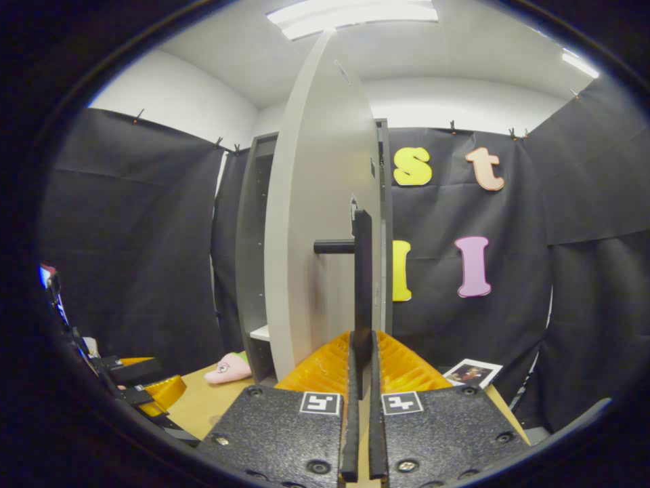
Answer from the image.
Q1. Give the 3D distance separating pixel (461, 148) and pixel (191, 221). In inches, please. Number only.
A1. 58.0

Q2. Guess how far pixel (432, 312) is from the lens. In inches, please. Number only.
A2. 30.9

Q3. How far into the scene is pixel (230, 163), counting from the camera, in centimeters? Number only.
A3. 120.7

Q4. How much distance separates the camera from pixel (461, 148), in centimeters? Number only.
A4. 83.8

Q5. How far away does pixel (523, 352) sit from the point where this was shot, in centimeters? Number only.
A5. 55.5

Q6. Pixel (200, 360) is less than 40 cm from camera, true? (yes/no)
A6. No.

